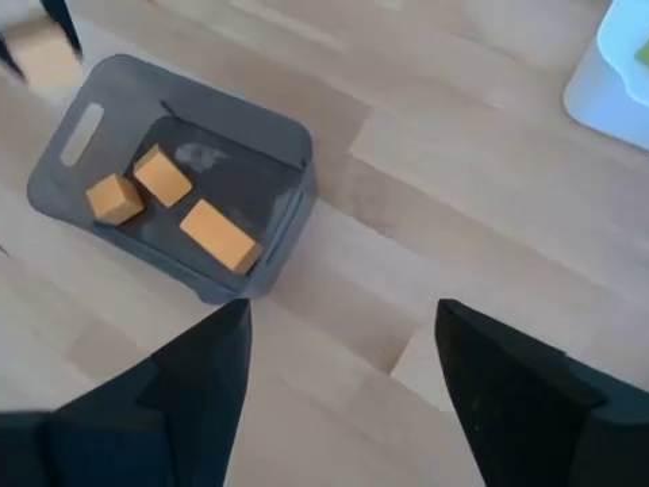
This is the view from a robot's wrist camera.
- How wide is the plain tan block seen at (x=112, y=195), so I know how far to open the claw? In m, please.
- approx. 0.038 m
- If you measured straight from the small tan block seen at (x=208, y=227) to the plain tan block seen at (x=112, y=195) with a ruler, what would you get? In m, please.
- approx. 0.096 m
